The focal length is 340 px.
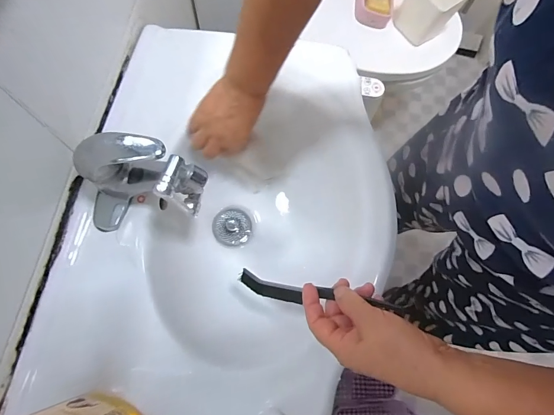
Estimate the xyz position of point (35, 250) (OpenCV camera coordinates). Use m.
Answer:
(-0.295, 0.052, 0.413)

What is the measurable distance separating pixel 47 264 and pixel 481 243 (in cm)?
50.8

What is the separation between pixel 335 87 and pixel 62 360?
51.0 cm

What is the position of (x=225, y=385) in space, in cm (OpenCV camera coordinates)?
(-5.8, 20.2, 38.4)

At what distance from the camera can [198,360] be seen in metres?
0.407

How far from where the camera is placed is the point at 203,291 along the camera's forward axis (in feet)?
1.594

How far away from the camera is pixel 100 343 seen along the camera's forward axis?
1.333 ft

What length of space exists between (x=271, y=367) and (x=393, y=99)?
119.3cm

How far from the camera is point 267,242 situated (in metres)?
0.546

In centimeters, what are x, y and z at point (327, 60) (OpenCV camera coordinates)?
(7.8, -22.8, 52.4)

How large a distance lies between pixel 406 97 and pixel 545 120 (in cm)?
123.3

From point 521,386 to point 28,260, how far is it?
511mm

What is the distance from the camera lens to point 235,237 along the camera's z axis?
54.4cm

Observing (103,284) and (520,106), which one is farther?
(103,284)

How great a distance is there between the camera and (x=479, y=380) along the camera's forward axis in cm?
25.3

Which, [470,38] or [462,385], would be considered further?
[470,38]

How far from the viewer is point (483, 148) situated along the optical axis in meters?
0.262

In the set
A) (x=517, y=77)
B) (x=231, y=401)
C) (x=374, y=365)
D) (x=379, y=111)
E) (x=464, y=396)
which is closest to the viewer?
(x=517, y=77)

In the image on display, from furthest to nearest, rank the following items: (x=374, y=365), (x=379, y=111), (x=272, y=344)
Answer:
(x=379, y=111) > (x=272, y=344) > (x=374, y=365)

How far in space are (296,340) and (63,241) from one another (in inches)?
12.53

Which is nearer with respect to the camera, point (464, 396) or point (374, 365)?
point (464, 396)

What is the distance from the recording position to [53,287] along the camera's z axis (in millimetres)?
413

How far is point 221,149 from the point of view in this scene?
0.475m
